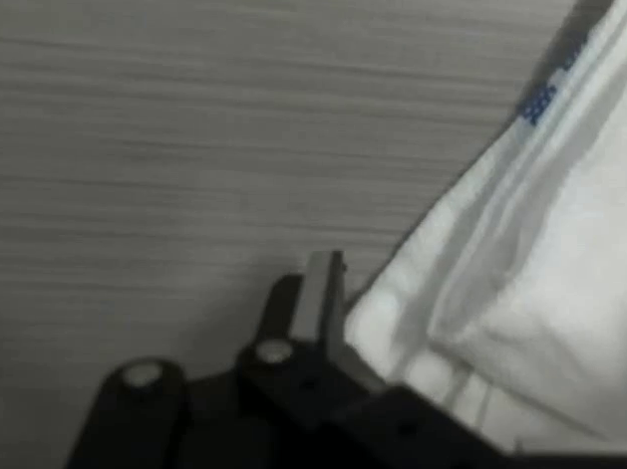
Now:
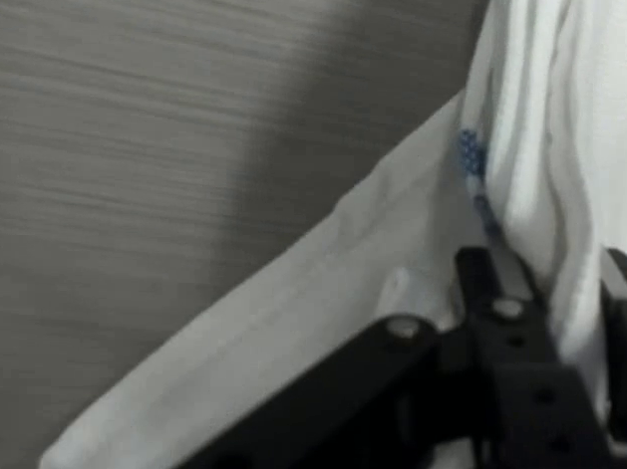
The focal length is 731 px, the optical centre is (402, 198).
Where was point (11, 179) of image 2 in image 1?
[282, 220]
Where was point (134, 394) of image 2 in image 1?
out of view
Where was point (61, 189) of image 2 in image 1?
[337, 226]
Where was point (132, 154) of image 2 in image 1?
[413, 173]
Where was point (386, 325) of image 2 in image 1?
on the gripper
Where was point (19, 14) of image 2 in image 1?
[282, 18]
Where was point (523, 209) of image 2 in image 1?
moved
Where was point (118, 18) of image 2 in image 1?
[390, 8]
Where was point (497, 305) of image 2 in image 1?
on the gripper
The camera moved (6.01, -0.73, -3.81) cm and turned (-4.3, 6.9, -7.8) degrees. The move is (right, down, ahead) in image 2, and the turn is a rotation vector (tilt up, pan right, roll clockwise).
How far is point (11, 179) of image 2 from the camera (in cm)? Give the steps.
Same point in image 1: (282, 220)
Lens distortion: small
Without the rotation = (282, 220) rotated by (4.3, -6.9, 7.8) degrees = (191, 142)
Disparity in x = 191 − 11 = 180 px
Pixels from centre = 191 − 402 = -211 px
Depth = (focal length × move right − pixels from centre × move ahead) / disparity = (731 × 6.01 − (-211) × (-3.81)) / 180 = (4393.31 − 803.91) / 180 = 3589.4 / 180 = 19.9 cm
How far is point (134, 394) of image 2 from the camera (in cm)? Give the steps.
Same point in image 1: out of view, so can't triangulate
Depth by eye ≈ 22.2 cm
